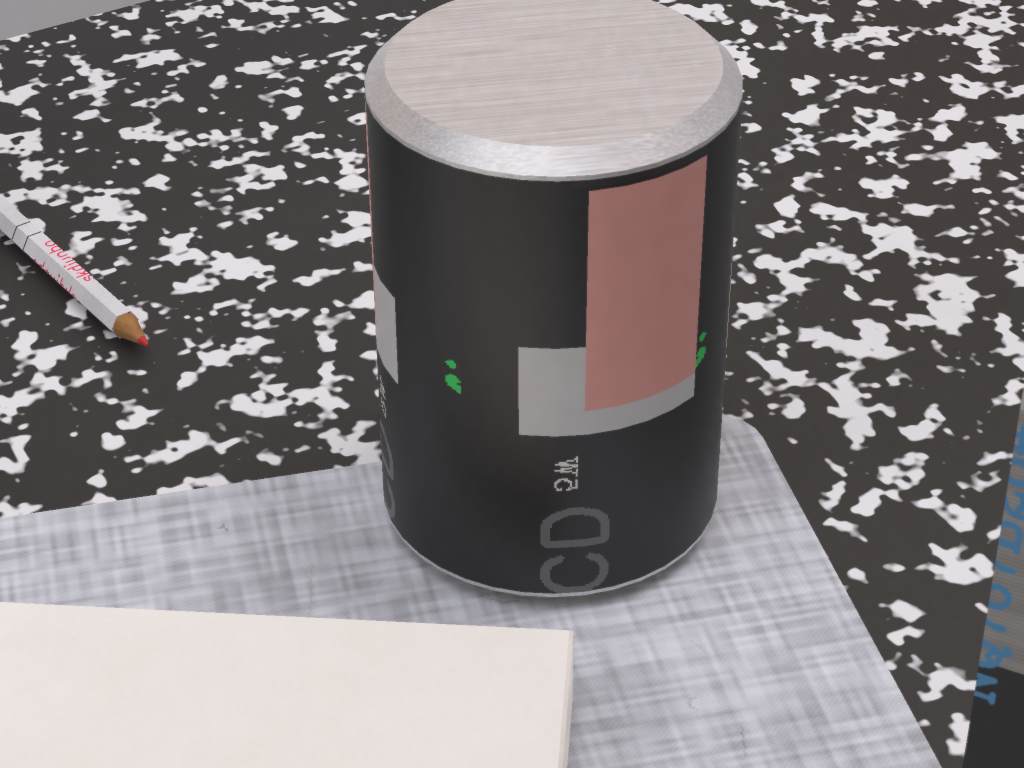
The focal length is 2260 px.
[request] How far apart, point to point, are pixel x=542, y=141 and the can at x=552, y=286 (cm)? No need to be exact. Number only.
[reply] 3
[request] Depth reading at pixel x=339, y=486 (cm)? No need to be exact. Number only.
[reply] 51
[request] Report the depth value at the can at x=552, y=286. [cm] No need to be exact. Number only.
[reply] 43
[request] Pick the nearer of pixel x=330, y=363 and pixel x=601, y=98.
[reply] pixel x=601, y=98
[request] Pixel x=937, y=132 is how far from pixel x=511, y=212 (cm)? No need to be exact. Number only.
[reply] 26
[request] Pixel x=542, y=141 and pixel x=937, y=132: which is further from the camera?
[reply] pixel x=937, y=132
[request] Pixel x=511, y=212 — depth (cm)? No need to be exact. Number only.
[reply] 42
[request] What's the depth to pixel x=417, y=718 (cm)? No need to be exact. Number only.
[reply] 42
